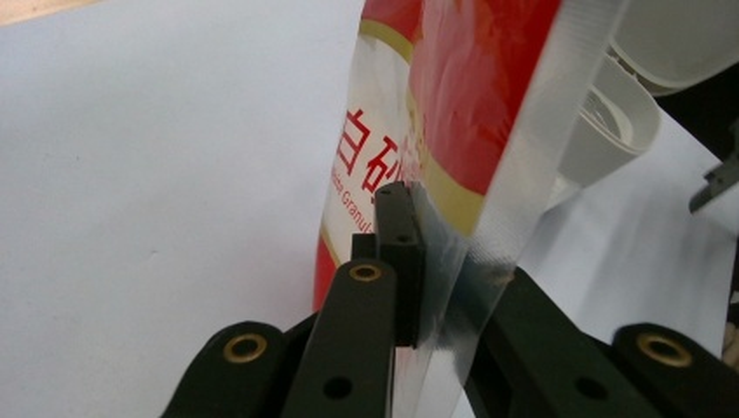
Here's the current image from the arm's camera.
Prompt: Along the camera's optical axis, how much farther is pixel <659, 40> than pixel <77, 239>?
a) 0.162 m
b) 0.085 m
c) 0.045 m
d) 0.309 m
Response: c

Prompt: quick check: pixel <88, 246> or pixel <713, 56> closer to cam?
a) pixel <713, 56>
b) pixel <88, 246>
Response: b

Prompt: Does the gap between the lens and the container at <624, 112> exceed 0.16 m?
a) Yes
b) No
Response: a

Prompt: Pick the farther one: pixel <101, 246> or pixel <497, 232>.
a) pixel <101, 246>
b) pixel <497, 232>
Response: a

